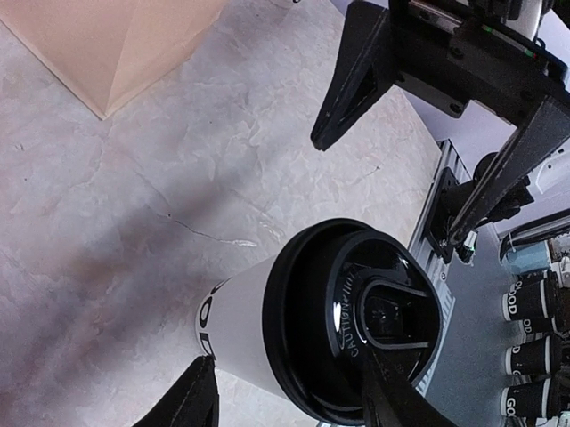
The Euclidean distance from the gripper fingertips to the cup located at <291, 325> is 1.5 cm.
